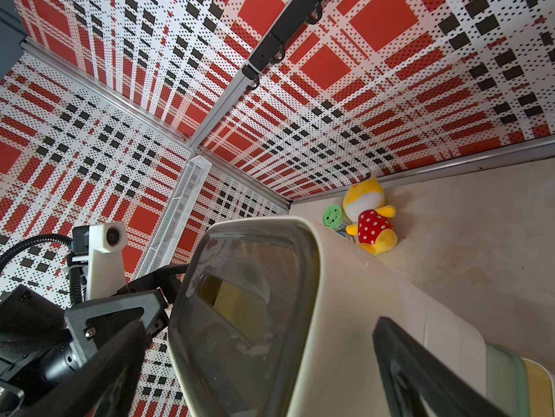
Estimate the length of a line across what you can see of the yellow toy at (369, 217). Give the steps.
Real span ≈ 16.7 cm
Edge pixels: (350, 187), (389, 249)
Apparent span = √((389 - 350)² + (249 - 187)²) = 73 px
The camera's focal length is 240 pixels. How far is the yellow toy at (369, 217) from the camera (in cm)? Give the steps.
Depth = focal length · real span / apparent span = 240 · 16.7 / 73 = 54.9 cm
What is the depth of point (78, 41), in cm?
58.2
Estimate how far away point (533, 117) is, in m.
0.421
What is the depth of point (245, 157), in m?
0.822
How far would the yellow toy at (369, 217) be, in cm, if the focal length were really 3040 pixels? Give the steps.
Depth = focal length · real span / apparent span = 3040 · 16.7 / 73 = 695.5 cm
